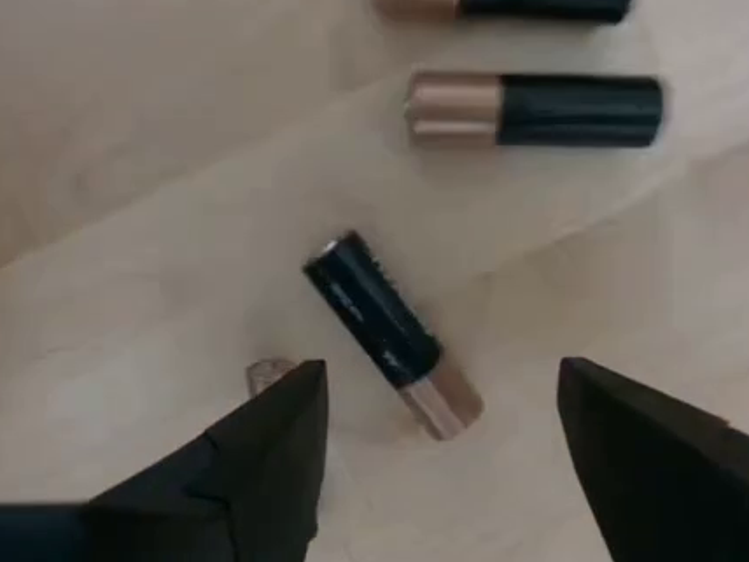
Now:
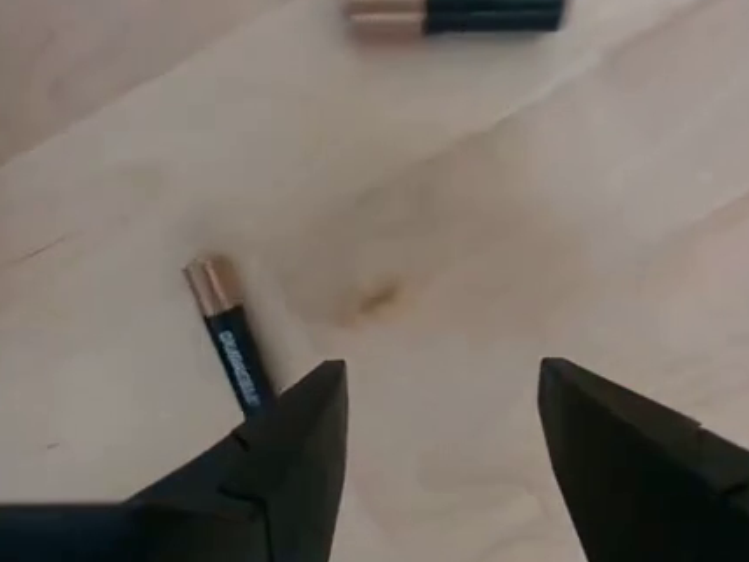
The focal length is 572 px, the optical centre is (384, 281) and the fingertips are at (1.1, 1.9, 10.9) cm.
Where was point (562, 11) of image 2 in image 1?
[659, 126]
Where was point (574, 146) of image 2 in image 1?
[655, 263]
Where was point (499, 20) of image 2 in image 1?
[586, 133]
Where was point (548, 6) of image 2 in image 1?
[643, 120]
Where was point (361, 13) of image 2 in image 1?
[425, 121]
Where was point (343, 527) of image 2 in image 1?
out of view
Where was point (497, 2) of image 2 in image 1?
[585, 114]
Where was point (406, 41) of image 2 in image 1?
[477, 150]
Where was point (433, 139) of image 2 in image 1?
[497, 254]
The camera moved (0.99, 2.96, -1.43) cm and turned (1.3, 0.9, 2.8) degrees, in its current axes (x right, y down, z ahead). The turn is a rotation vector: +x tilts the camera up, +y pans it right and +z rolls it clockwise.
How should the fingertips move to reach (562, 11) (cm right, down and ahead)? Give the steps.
Match in image 1: (659, 126)
Lens distortion: small
With the camera's turn undone = (659, 126) rotated by (-1.3, -0.9, -2.8) degrees = (639, 128)
Disparity in y = 128 - 11 = 117 px
Pixels from centre = 128 - 281 = -153 px
Depth = (focal length · move down - pixels from centre · move ahead) / disparity = (572 · 2.96 - (-153) · (-1.43)) / 117 = (1693.12 - 218.79) / 117 = 1474.33 / 117 = 12.6 cm
Right of the camera = (x - centre x) · depth / focal length = (562 - 384) · 12.6 / 572 = 3.9 cm
Down from the camera = (y - centre y) · depth / focal length = (11 - 281) · 12.6 / 572 = -5.9 cm
From the fingertips = (right, down, depth) - fingertips = (3.9, -5.9, 12.6) - (1.1, 1.9, 10.9) = (2.8, -7.8, 1.7) cm
Is that point where the fingertips would close? no
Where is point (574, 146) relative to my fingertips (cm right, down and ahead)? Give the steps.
Match in image 1: (655, 263)
Lens distortion: small
With the camera's turn undone = (655, 263) rotated by (-1.3, -0.9, -2.8) degrees = (643, 263)
Disparity in y = 263 - 146 = 117 px
Pixels from centre = 263 - 281 = -18 px
Depth = (focal length · move down - pixels from centre · move ahead) / disparity = (572 · 2.96 - (-18) · (-1.43)) / 117 = (1693.12 - 25.74) / 117 = 1667.38 / 117 = 14.3 cm
Right of the camera = (x - centre x) · depth / focal length = (574 - 384) · 14.3 / 572 = 4.8 cm
Down from the camera = (y - centre y) · depth / focal length = (146 - 281) · 14.3 / 572 = -3.4 cm
From the fingertips = (right, down, depth) - fingertips = (4.8, -3.4, 14.3) - (1.1, 1.9, 10.9) = (3.7, -5.3, 3.4) cm
Is that point where the fingertips would close? no
